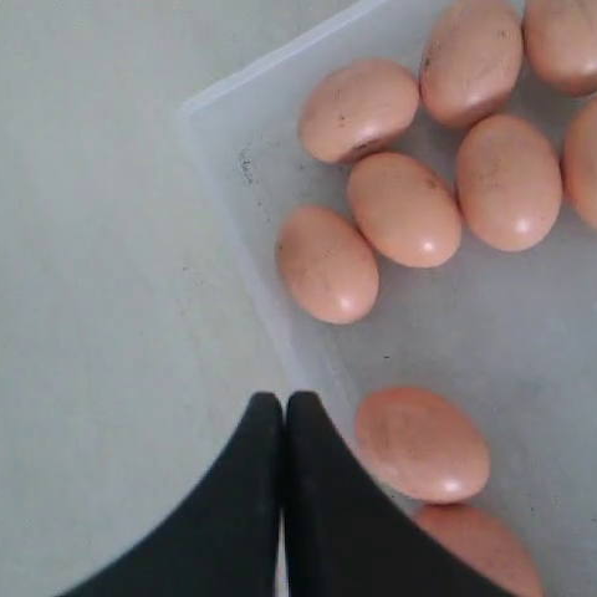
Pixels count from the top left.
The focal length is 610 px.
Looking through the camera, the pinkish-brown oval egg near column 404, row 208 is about 10 inches away.
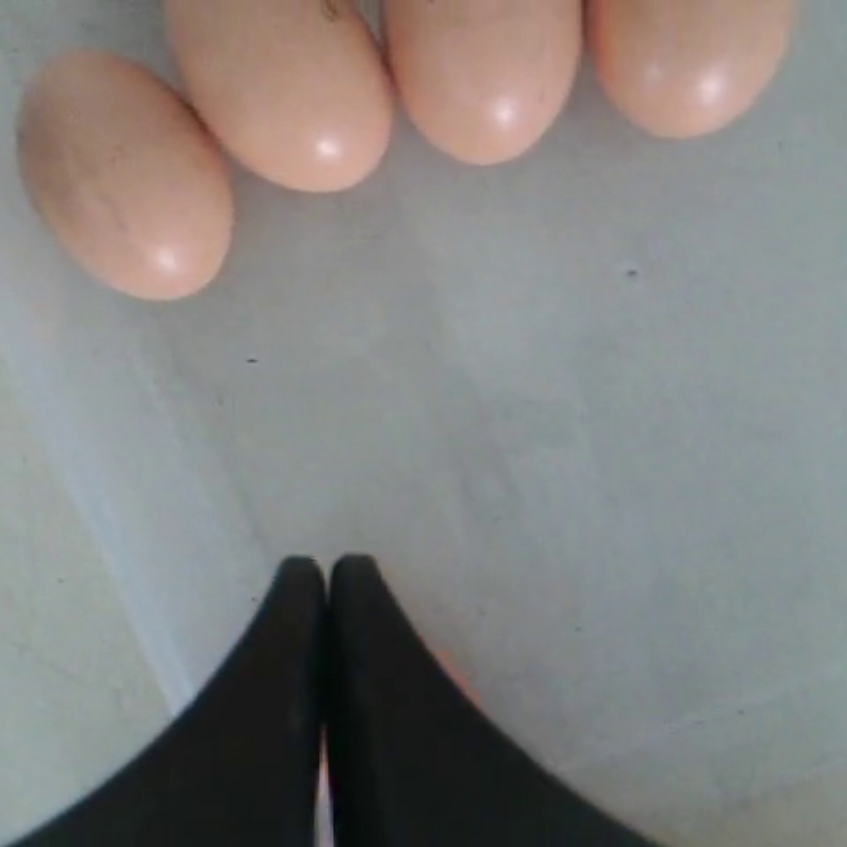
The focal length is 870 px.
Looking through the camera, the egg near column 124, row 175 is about 7 inches away.
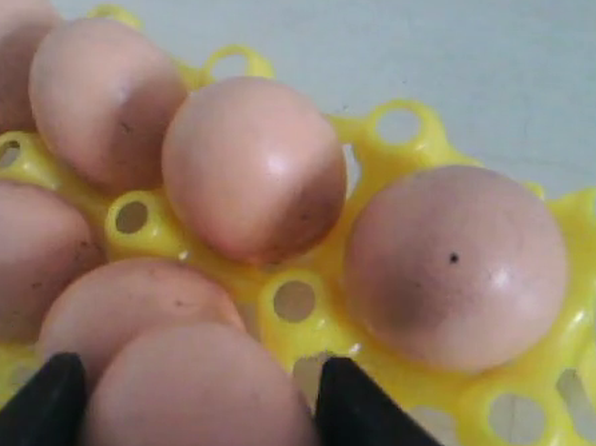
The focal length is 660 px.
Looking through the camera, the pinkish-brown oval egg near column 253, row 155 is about 6 inches away.
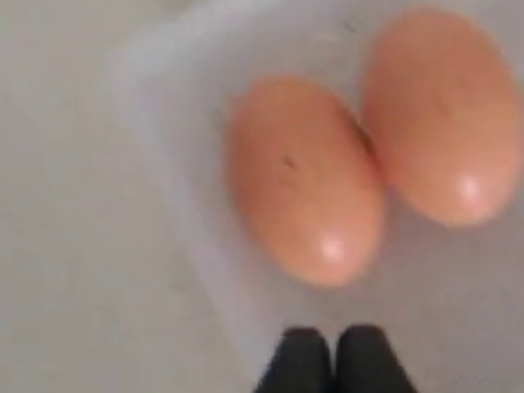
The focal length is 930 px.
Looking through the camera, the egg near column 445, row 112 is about 9 inches away.
